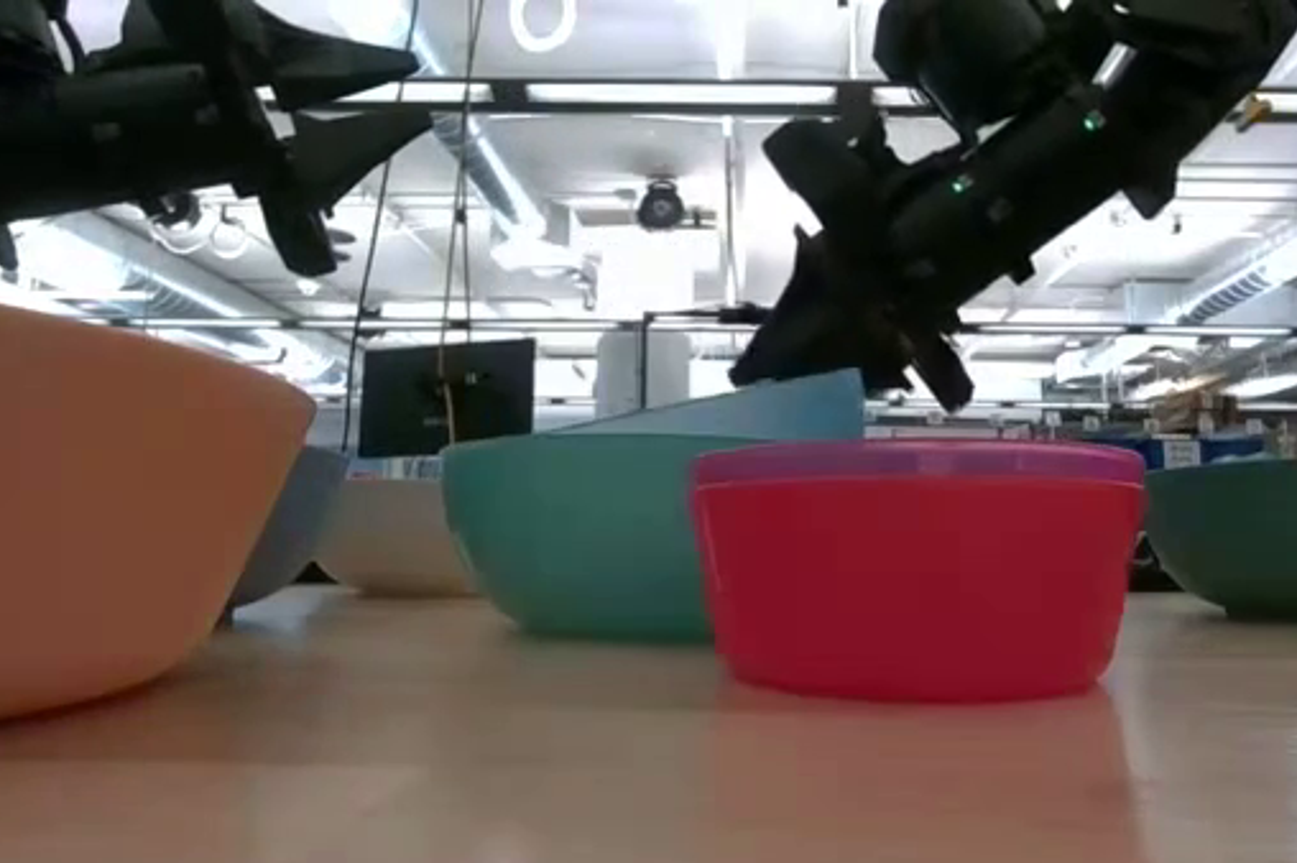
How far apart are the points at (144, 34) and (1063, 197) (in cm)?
43.9
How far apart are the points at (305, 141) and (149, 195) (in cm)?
8.1
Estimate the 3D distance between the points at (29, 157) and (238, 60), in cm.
9.9
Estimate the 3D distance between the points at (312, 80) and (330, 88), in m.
0.01
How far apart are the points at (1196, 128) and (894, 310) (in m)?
0.16
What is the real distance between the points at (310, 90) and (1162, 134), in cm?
40.4
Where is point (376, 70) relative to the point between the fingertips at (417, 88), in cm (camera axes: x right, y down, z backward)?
-0.7, 0.5, 3.2
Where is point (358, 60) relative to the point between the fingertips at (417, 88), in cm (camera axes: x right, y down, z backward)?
-1.5, 0.2, 3.5
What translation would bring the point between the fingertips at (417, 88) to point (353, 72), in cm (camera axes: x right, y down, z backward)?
-1.5, 1.1, 4.1
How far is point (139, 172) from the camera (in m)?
0.39
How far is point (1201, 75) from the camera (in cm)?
35.8
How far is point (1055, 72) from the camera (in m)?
0.38
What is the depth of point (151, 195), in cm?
40.6
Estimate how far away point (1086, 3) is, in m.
0.36
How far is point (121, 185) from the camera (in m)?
0.40
